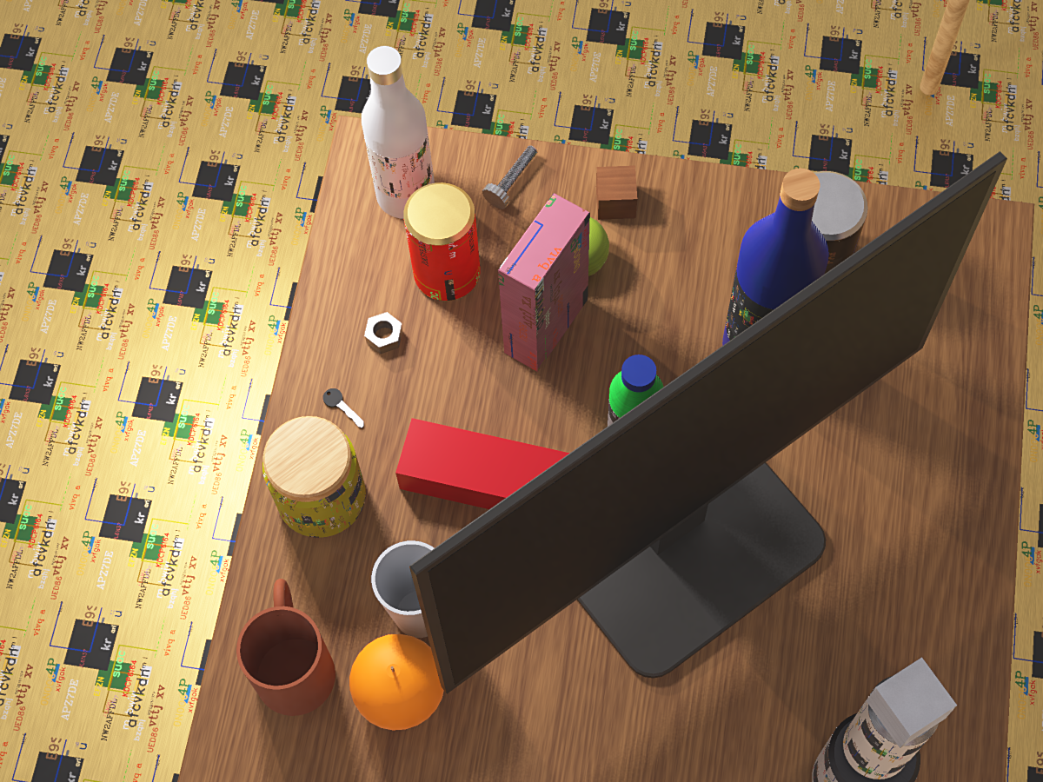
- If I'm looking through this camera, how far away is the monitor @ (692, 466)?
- Close to 136 cm.
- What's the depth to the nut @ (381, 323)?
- About 167 cm.
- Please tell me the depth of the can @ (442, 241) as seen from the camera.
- Close to 158 cm.
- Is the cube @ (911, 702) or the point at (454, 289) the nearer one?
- The cube @ (911, 702) is closer to the camera.
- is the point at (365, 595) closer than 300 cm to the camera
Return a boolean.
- True
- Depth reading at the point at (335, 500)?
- I'd say 152 cm.
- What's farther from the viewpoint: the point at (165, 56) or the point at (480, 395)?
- Farther: the point at (165, 56)
